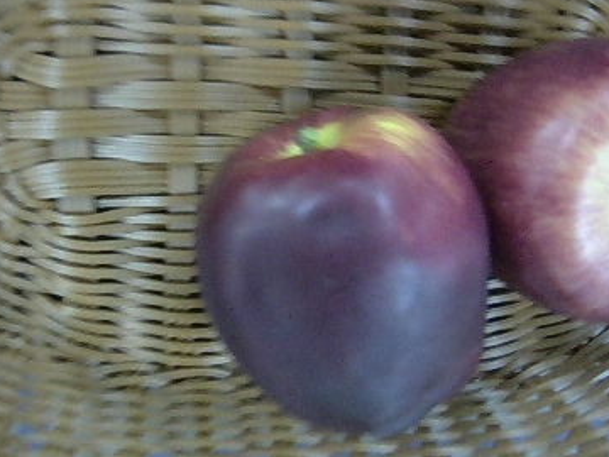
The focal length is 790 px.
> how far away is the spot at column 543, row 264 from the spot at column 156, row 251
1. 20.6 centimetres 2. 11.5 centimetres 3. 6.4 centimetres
2
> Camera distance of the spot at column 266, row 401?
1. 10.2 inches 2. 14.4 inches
1
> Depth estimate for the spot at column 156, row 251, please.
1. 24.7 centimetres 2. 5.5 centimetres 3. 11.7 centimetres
1
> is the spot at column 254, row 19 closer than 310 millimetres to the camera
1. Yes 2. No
1
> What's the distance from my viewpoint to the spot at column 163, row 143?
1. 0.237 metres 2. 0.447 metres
1
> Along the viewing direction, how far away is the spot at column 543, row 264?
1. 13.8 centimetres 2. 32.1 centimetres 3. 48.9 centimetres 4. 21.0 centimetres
4
